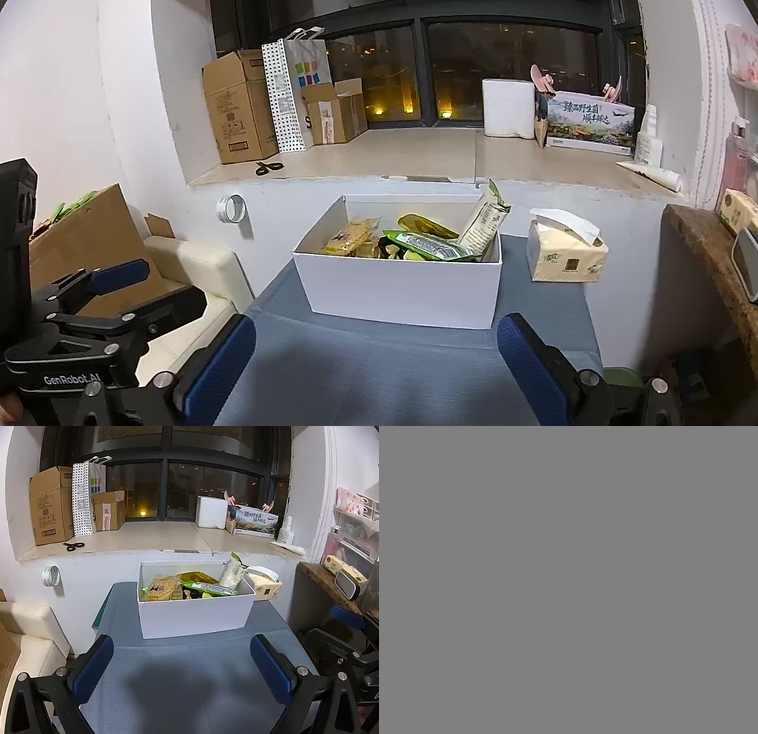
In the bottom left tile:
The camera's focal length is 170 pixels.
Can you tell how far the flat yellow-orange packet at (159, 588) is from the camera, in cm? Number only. 40.8
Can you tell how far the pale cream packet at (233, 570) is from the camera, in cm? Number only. 45.8
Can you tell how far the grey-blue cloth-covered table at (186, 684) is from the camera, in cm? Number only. 29.1
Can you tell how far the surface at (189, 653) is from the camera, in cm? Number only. 36.3
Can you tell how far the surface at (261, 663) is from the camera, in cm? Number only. 9.2
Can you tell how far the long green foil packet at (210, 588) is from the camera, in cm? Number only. 40.8
